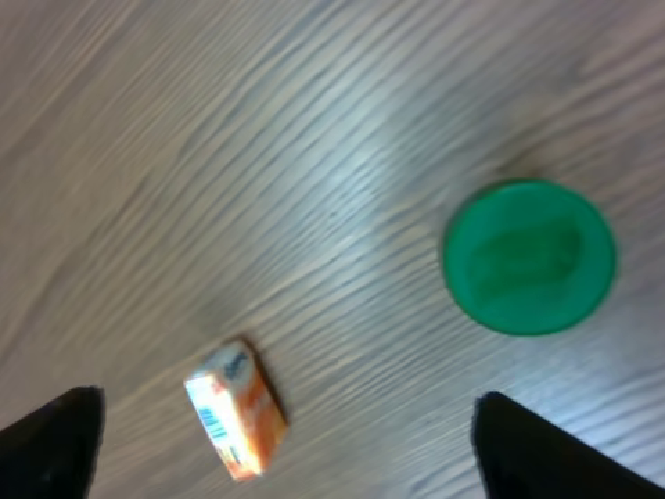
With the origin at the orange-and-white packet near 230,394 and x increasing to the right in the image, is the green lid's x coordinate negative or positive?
Positive
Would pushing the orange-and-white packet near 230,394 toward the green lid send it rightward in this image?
Yes
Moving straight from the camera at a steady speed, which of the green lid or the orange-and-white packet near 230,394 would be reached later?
The orange-and-white packet
